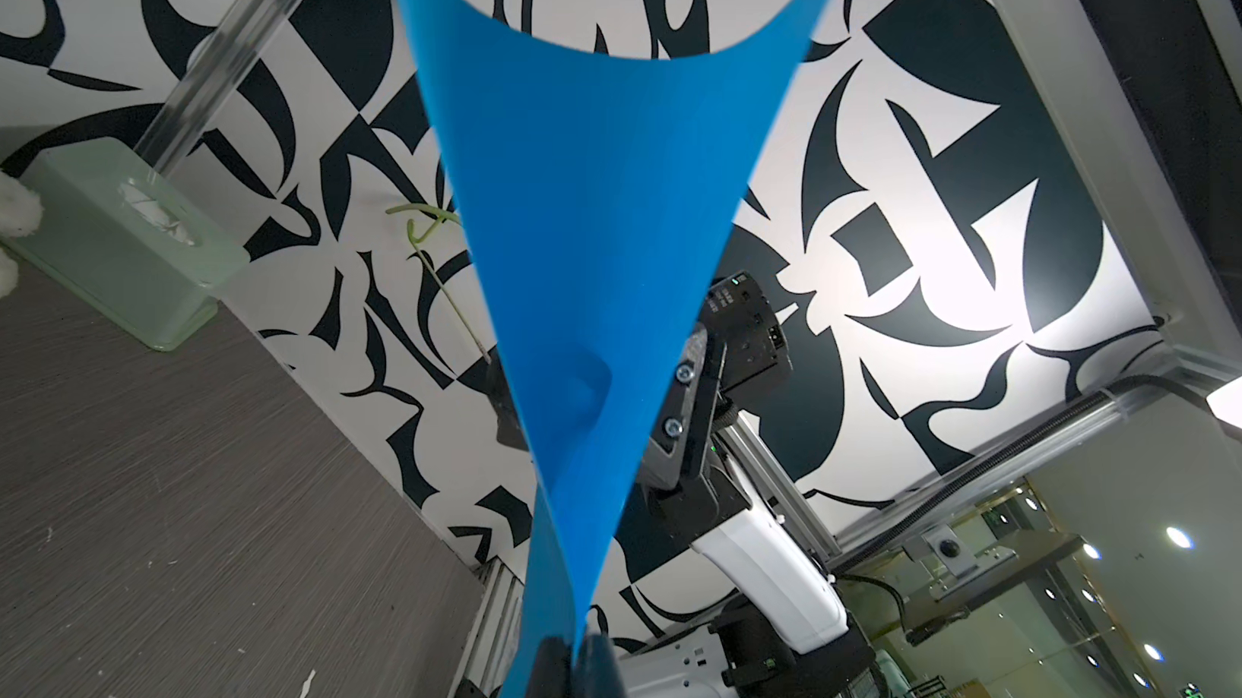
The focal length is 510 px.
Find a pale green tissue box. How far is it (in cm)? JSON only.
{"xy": [123, 241], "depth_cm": 52.9}
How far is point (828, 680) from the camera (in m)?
0.402
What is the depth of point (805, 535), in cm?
75.8
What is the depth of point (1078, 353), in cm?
65.4
